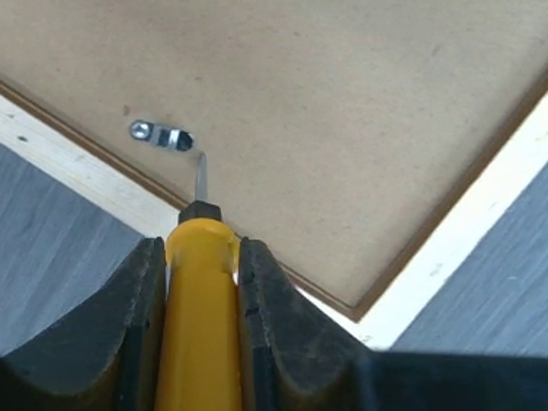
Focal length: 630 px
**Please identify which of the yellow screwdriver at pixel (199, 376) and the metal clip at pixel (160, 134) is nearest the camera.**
the yellow screwdriver

